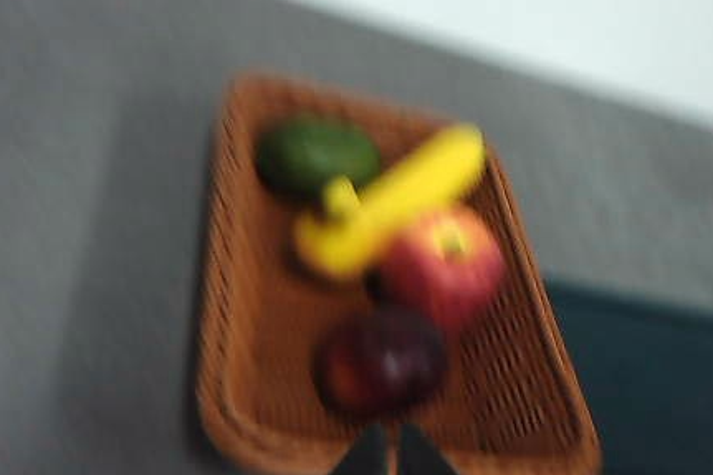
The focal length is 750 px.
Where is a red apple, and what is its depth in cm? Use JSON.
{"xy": [444, 265], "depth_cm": 40.9}
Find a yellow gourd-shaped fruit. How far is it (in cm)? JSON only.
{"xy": [341, 240], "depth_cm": 39.8}
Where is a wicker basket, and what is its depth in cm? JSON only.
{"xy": [510, 422], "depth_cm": 40.9}
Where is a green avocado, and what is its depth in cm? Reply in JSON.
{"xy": [308, 149], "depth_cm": 46.6}
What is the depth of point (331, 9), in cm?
73.9
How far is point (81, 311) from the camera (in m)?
0.389
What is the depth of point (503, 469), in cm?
34.0
